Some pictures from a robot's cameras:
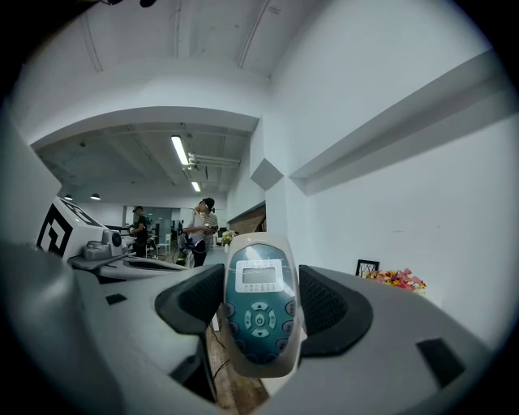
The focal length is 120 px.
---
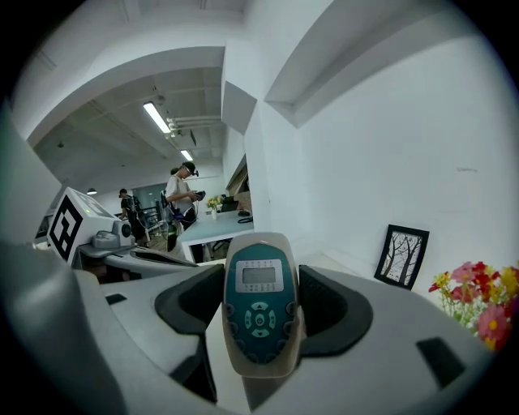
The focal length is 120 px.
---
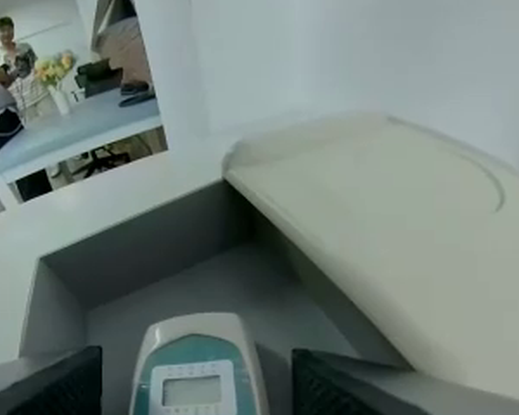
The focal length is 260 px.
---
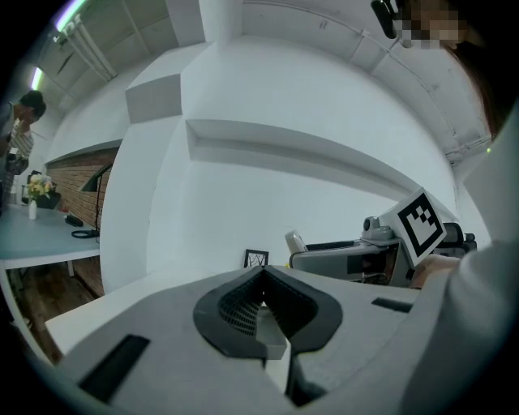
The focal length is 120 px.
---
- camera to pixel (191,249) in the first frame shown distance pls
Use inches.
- Somewhere near 65.2 in.
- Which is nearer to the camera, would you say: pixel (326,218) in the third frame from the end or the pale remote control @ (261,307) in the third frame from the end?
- Closer: the pale remote control @ (261,307) in the third frame from the end
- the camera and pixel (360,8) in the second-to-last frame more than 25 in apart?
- no
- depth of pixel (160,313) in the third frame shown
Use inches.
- 5.4 in, roughly.
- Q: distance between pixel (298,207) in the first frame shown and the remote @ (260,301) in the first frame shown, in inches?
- Roughly 34.3 in.
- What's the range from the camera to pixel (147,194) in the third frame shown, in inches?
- 10.6 in, roughly.
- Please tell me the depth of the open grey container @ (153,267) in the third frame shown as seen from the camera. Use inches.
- The camera is 5.9 in from the open grey container @ (153,267) in the third frame shown.
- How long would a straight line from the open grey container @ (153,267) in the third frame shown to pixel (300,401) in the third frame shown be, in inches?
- ~4.4 in
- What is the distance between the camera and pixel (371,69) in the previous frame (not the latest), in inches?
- The camera is 13.9 in from pixel (371,69) in the previous frame (not the latest).
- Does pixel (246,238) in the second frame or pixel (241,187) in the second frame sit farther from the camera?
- It would be pixel (241,187) in the second frame.
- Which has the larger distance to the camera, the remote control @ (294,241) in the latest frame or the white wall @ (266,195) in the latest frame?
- The white wall sits farther back.
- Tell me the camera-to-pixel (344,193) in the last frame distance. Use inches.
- Roughly 25.8 in.
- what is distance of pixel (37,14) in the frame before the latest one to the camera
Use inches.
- 115.5 in.
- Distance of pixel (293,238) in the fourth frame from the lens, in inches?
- Maybe 5.7 in.
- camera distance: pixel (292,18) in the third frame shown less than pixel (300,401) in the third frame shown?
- no
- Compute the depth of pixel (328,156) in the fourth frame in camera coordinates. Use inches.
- Close to 25.9 in.
